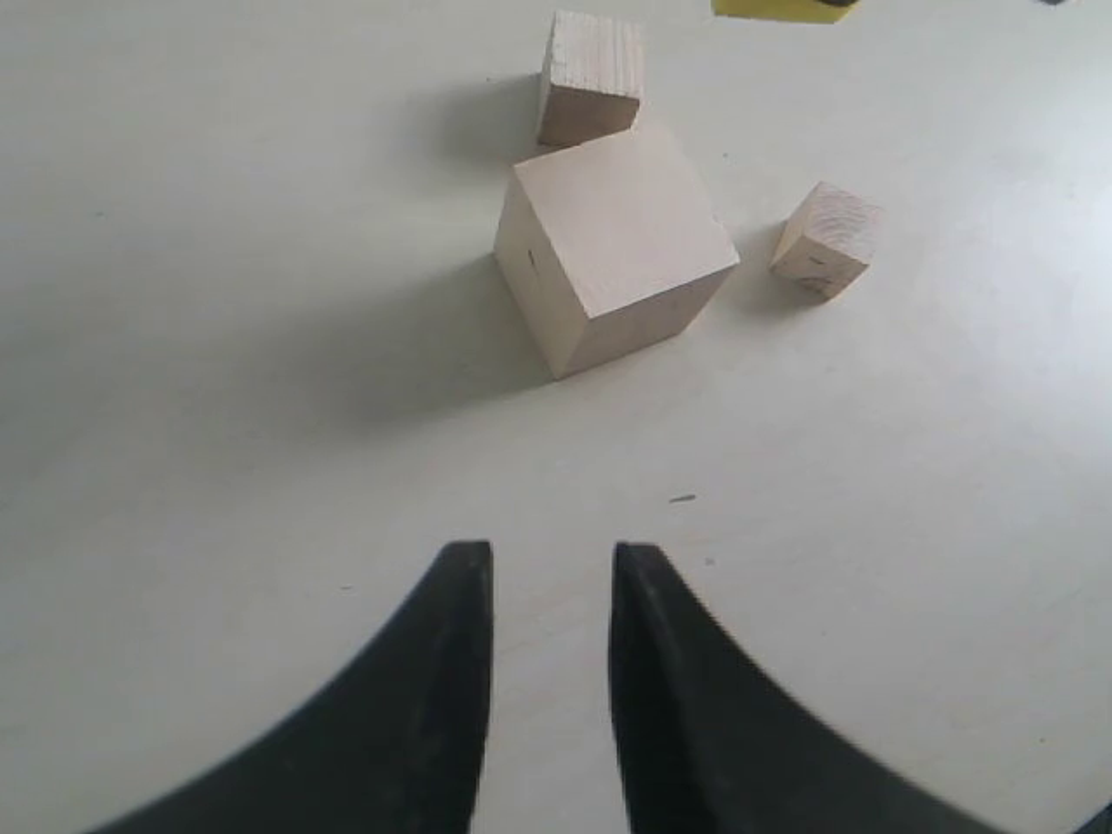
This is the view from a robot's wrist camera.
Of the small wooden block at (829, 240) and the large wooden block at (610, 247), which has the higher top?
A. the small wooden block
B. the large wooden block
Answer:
B.
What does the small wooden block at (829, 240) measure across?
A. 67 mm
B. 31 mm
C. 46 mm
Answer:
C.
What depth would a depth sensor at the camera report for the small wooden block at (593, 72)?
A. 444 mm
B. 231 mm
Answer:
A.
